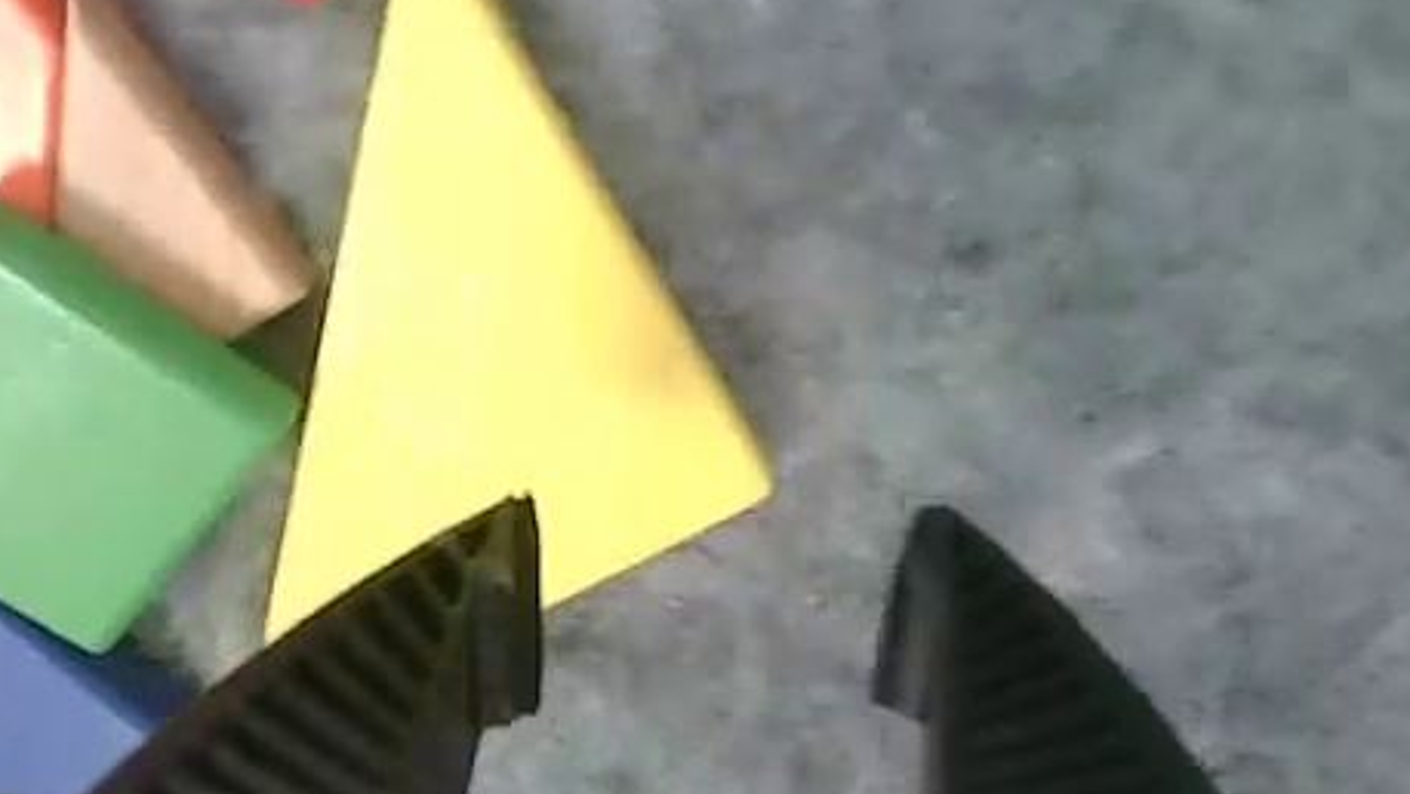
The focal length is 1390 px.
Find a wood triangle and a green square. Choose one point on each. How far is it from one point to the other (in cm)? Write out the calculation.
Wood triangle: at (155, 192), depth ≈ 14.1 cm
Green square: at (50, 432), depth ≈ 14.4 cm
Offset across the image ≈ 2.7 cm
Depth offset = 14.4 - 14.1 = 0.3 cm
Total distance = √(offset across the image² + depth offset²) = √(2.7² + 0.3²) = 2.7 cm
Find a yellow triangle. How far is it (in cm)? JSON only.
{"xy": [509, 352], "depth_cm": 15.0}
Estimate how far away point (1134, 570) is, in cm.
16.0
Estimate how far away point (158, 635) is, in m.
0.169
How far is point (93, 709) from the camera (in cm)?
16.1
